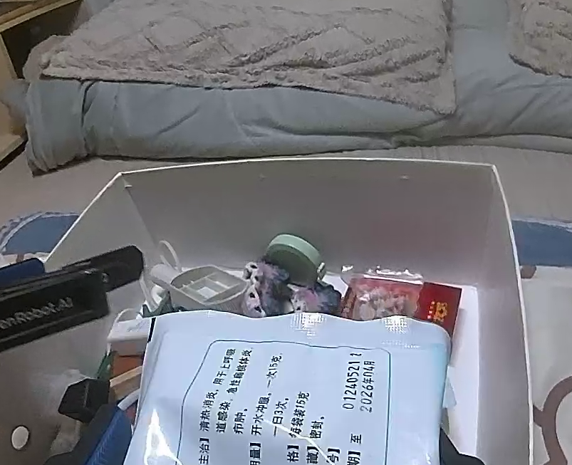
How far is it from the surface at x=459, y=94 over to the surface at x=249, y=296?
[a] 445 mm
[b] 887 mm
a

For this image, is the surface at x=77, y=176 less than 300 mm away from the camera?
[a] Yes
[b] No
b

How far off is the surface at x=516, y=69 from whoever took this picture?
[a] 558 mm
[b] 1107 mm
a

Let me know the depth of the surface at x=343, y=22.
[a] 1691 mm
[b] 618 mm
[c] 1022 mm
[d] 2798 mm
b

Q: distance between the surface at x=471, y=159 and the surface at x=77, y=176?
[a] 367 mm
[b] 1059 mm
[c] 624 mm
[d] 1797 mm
c

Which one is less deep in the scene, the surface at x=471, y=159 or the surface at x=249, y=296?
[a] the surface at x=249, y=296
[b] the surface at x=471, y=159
a

